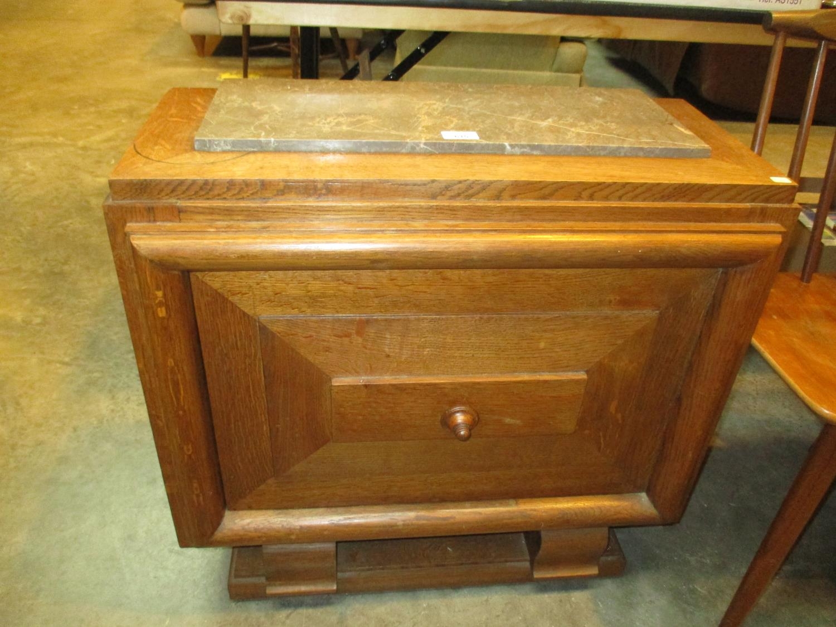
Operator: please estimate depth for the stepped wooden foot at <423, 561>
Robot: 155.6 cm
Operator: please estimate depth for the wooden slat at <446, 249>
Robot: 114.6 cm
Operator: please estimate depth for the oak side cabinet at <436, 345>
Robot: 125.5 cm
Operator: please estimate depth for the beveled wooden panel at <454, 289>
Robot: 120.5 cm
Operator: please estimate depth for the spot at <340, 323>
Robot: 121.9 cm
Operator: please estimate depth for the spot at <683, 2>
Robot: 169.0 cm
